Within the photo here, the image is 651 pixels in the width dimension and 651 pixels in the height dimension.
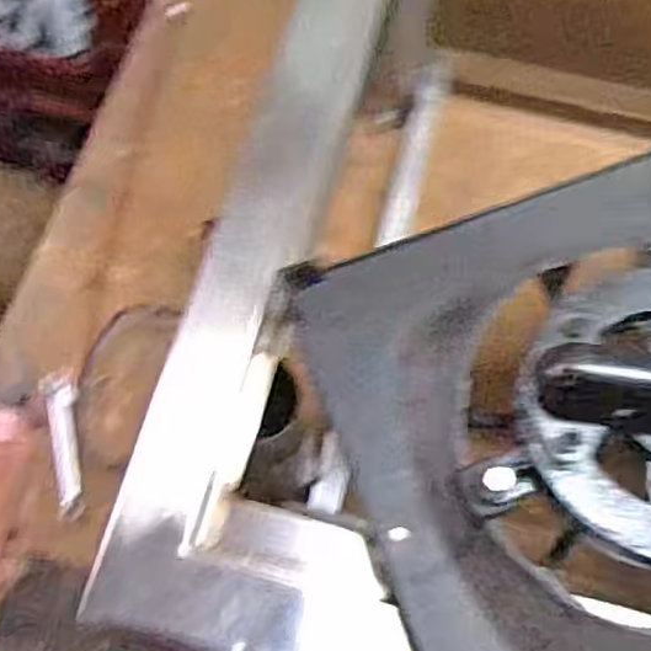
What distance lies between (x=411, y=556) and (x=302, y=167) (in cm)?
24.0

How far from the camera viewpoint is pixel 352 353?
1.360ft

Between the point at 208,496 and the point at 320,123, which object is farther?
the point at 320,123

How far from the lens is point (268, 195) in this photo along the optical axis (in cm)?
46.2

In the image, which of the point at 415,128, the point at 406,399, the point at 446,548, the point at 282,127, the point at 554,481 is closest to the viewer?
the point at 554,481

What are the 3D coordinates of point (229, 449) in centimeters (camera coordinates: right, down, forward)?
(-5.1, 6.6, 42.3)

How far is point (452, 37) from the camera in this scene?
75.8cm

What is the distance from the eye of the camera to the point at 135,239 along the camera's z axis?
767 millimetres

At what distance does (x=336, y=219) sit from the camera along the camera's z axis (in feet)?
2.43

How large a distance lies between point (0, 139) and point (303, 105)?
3.244 ft

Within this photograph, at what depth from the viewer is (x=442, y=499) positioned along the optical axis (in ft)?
1.22

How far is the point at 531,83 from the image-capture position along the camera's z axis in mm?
785

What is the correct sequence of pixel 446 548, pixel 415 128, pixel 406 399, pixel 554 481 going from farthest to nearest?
pixel 415 128, pixel 406 399, pixel 446 548, pixel 554 481

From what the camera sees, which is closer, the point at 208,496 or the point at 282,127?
the point at 208,496

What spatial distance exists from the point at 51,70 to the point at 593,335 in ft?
3.62

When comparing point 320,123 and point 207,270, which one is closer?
point 207,270

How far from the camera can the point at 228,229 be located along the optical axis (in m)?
0.44

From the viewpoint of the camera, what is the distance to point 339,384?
1.354ft

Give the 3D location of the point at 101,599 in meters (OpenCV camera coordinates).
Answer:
(-0.107, 0.131, 0.383)

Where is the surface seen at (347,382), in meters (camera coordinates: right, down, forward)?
(0.011, 0.029, 0.412)

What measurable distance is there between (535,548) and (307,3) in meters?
0.35

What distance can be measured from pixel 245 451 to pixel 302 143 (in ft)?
0.61

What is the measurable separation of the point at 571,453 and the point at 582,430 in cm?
1.1
